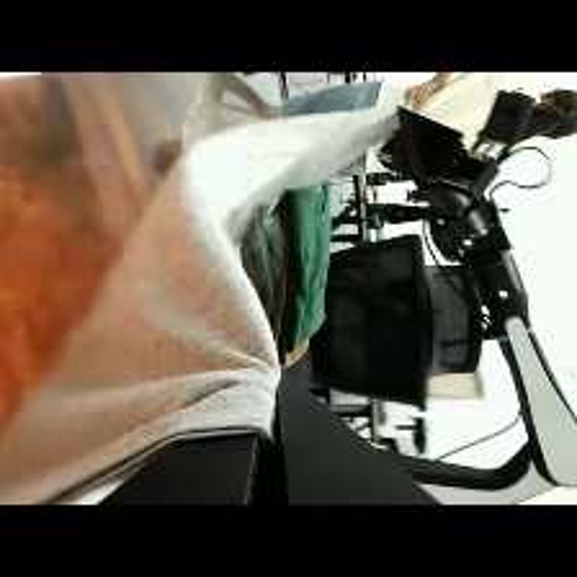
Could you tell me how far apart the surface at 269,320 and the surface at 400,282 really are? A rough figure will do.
0.9 m
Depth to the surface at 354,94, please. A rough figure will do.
2.2 m
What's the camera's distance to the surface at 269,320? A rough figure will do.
1.0 m
